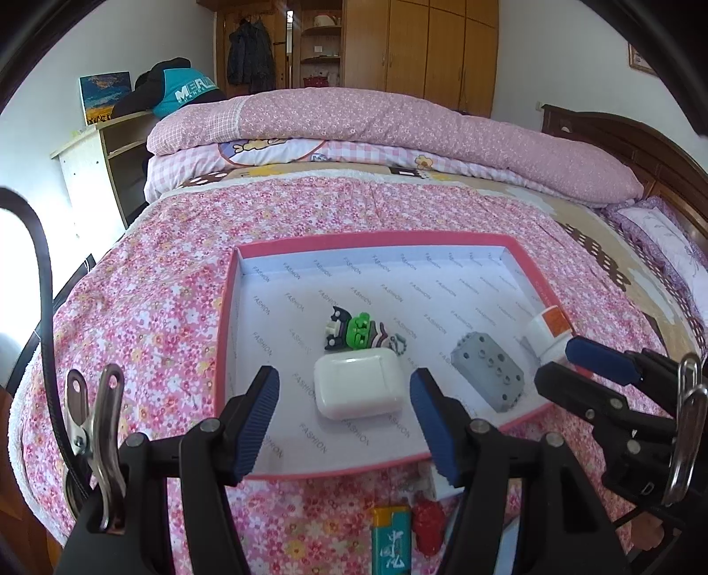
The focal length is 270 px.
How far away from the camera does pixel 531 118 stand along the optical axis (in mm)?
1505

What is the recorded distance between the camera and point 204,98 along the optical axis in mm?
972

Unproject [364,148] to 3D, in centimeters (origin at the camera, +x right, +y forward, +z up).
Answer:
(5.4, 60.2, 38.6)

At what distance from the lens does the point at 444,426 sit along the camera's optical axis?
7.7cm

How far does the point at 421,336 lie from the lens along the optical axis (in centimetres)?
20.1

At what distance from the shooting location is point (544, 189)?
66.5cm

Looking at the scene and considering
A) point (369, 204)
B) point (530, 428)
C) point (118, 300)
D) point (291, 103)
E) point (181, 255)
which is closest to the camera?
point (530, 428)

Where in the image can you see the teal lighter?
[390,546]

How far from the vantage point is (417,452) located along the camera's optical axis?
148mm

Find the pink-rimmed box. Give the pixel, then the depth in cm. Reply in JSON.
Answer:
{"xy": [529, 278], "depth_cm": 23.0}

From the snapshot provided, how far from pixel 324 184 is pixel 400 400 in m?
0.373

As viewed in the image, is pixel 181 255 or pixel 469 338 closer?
pixel 469 338

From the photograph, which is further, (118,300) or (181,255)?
(181,255)

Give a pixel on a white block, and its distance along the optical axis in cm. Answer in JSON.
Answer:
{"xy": [436, 482], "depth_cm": 11.8}

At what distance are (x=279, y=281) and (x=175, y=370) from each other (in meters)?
0.113

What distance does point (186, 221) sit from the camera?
32.9cm

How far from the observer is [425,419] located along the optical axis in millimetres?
94

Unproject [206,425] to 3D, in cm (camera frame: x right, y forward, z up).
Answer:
(-4.3, 7.2, -3.9)

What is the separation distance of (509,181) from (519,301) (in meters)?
0.647

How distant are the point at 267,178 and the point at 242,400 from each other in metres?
0.451
